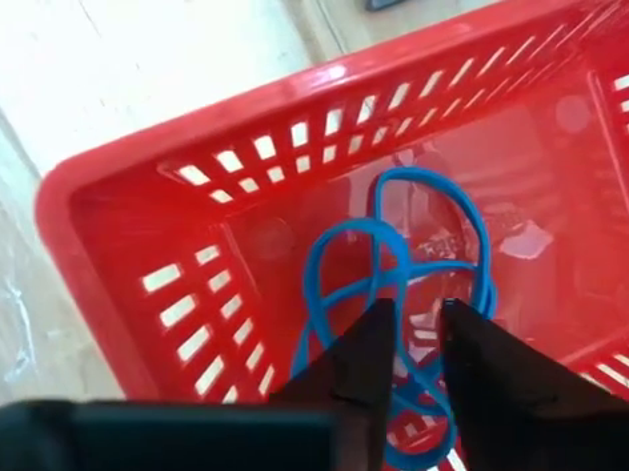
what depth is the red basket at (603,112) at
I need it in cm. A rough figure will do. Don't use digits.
fourteen centimetres
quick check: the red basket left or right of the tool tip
right
